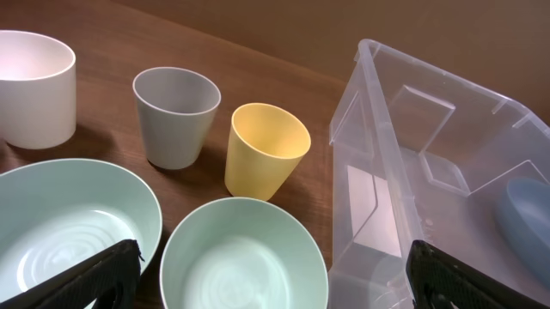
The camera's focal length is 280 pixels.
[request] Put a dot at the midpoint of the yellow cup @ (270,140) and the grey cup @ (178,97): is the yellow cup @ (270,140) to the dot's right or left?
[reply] right
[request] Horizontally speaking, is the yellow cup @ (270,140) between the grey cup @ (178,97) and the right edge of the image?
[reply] yes
